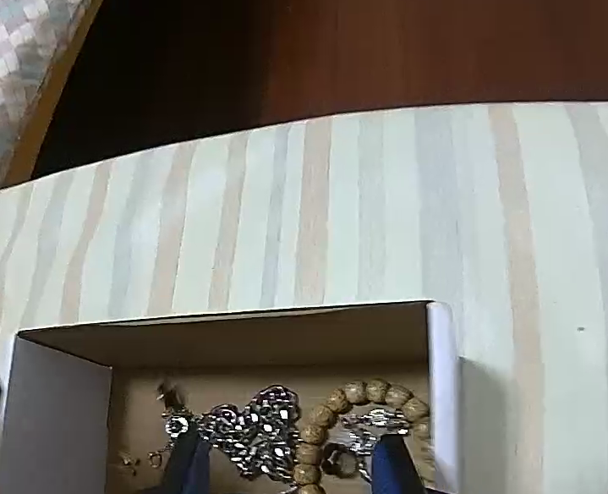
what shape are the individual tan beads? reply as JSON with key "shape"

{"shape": "round"}

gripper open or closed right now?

open

For this image, determine the depth of the pastel striped tabletop at (589, 266). Give it in cm. Just the number.

19.7

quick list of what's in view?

open box, silver chain, beaded bracelet, striped surface, gripper tips

Report the depth value at point (412, 79). Give it in cm. Just the number.

84.2

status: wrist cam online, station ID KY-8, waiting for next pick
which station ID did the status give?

KY-8

So how far away from us is the open white-walled cardboard box at (57, 418) in this picture (cm)? Just the number.

21.3

